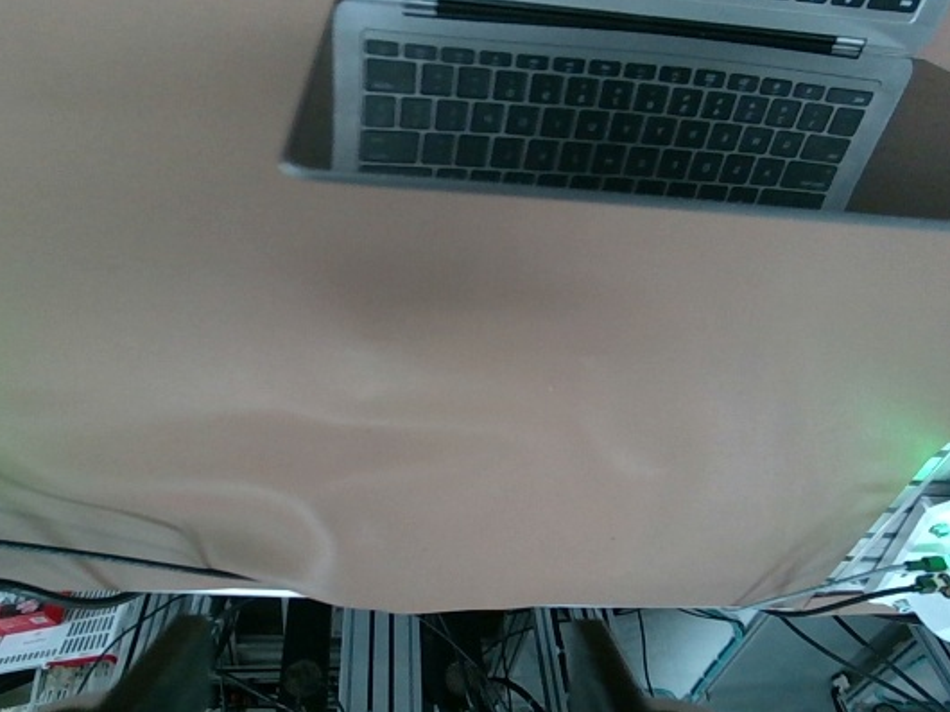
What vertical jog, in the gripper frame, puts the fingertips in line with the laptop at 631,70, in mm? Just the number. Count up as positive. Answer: 197
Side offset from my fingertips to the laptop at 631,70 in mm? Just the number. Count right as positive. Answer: 108
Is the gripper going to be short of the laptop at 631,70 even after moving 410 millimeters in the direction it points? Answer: No
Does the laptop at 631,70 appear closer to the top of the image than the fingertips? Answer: Yes
